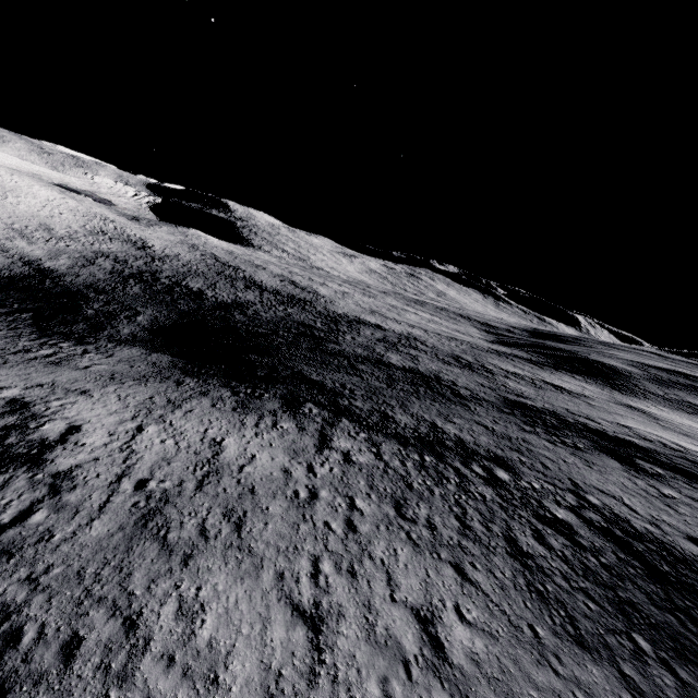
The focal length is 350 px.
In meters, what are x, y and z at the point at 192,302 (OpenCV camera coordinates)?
(-26.74, -7.92, 59.62)

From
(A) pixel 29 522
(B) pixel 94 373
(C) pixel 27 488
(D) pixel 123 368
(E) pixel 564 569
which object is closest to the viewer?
(A) pixel 29 522

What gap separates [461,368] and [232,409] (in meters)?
34.0

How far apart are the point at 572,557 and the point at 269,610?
11.8 m

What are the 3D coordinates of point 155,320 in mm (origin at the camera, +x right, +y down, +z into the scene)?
(-26712, -3988, 48156)

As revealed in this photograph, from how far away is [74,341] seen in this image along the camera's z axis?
117ft

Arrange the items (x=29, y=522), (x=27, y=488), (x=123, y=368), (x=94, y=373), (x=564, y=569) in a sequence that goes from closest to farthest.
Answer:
(x=29, y=522), (x=27, y=488), (x=564, y=569), (x=94, y=373), (x=123, y=368)

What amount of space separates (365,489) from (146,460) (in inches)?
379

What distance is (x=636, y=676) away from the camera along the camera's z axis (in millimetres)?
9328

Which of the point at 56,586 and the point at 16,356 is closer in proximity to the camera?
the point at 56,586

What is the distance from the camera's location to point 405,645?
891 cm

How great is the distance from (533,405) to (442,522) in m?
26.4

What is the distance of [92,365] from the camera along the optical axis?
28906mm

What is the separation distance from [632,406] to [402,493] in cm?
4695

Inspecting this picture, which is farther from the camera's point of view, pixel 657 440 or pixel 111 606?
pixel 657 440

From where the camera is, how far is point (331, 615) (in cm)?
928

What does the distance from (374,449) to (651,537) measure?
13.3 meters

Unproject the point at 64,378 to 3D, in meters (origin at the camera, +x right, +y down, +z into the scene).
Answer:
(-19.88, 2.10, 24.42)

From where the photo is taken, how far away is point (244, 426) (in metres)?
20.4

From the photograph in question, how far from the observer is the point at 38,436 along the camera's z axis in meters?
15.5

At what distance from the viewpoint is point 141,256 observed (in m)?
78.6

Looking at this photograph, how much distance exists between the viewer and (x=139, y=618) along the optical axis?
8.15 metres

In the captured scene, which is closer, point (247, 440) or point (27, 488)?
point (27, 488)
